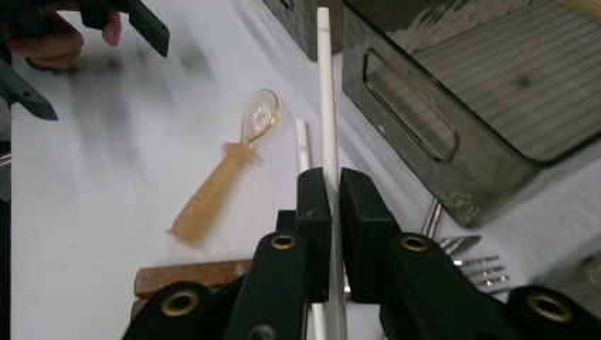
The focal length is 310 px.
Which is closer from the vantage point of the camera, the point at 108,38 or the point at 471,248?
the point at 471,248

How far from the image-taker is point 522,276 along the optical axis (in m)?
0.170

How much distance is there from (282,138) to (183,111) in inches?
3.66

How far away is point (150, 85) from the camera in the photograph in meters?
0.282

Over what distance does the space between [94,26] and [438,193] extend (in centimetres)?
28.3

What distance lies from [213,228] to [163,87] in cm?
15.5

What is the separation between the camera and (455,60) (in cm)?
26.4

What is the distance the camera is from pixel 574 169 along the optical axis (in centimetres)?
19.2

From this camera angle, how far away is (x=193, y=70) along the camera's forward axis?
11.34 inches

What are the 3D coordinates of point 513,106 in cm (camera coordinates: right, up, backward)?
(16.3, 4.9, -23.3)

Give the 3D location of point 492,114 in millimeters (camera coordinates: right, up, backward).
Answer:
(146, 43, -231)

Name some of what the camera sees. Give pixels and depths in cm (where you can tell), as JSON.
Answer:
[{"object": "thin white chopstick", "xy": [326, 91]}, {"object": "smoky plastic bin", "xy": [417, 152], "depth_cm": 19.3}, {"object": "amber plastic spoon", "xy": [218, 182], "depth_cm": 20.7}]

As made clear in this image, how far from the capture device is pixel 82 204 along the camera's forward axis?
0.220 m

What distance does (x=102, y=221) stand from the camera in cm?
21.1

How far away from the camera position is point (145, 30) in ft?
0.796

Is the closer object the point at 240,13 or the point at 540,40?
the point at 540,40

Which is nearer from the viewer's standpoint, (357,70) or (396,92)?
(396,92)

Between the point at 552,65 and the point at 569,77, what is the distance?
16 millimetres
